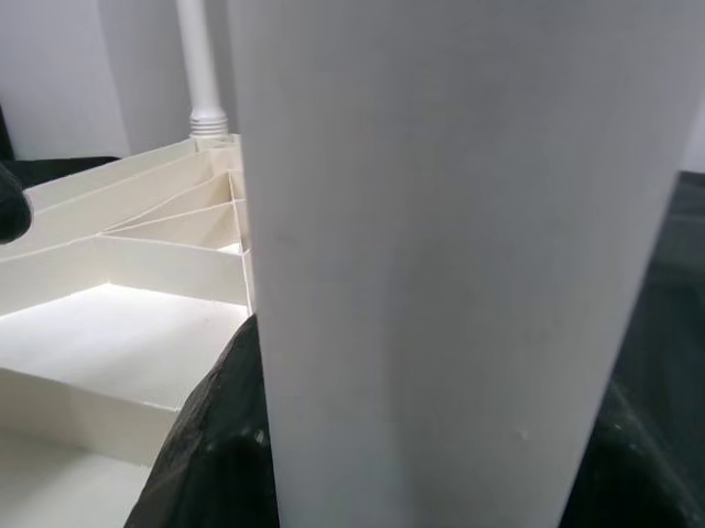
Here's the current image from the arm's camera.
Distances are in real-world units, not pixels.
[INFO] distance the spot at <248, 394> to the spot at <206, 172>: 18 inches
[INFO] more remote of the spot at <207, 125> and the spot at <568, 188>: The spot at <207, 125>
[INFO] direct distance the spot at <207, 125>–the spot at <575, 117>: 22 inches
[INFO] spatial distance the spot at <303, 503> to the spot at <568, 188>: 2 inches
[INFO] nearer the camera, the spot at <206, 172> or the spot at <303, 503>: The spot at <303, 503>
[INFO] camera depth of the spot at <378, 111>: 2 inches
